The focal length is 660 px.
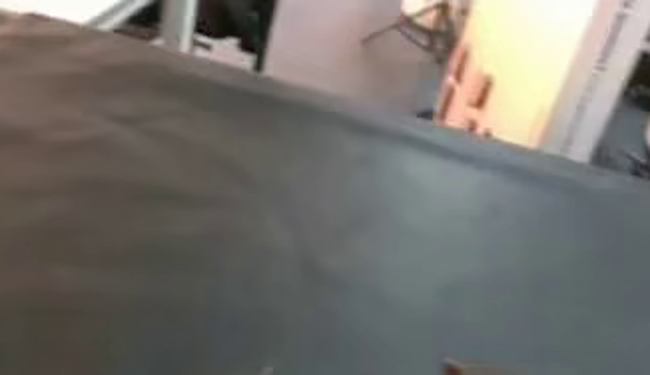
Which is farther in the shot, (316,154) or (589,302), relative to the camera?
(316,154)

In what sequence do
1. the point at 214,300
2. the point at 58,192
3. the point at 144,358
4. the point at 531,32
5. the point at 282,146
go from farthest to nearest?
the point at 531,32, the point at 282,146, the point at 58,192, the point at 214,300, the point at 144,358

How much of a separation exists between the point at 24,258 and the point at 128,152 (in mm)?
116

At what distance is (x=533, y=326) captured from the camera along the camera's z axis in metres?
0.357

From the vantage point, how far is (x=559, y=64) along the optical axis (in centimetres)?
118.8

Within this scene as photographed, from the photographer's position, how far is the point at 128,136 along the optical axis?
425mm

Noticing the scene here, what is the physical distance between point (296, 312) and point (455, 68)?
5.315 ft

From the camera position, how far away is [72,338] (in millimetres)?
275

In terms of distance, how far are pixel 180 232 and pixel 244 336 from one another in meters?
0.081

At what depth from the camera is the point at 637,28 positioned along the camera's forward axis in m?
1.119

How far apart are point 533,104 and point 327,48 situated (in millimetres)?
2010

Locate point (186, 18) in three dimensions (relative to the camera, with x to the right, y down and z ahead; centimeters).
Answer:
(-22.7, -27.5, 109.7)

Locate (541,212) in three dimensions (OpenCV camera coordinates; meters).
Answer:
(0.156, 0.018, 0.469)

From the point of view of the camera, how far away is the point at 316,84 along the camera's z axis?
2.763m

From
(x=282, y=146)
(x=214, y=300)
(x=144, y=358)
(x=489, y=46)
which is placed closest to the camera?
(x=144, y=358)

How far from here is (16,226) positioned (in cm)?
32.7

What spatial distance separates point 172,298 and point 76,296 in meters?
0.043

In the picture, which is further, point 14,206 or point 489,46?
point 489,46

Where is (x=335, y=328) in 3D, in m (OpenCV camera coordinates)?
(0.005, 0.069, 0.319)

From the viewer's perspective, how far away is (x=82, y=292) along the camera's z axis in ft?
0.982

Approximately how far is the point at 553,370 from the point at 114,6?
1.880 ft

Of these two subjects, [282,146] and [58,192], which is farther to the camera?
[282,146]

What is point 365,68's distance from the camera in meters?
3.069
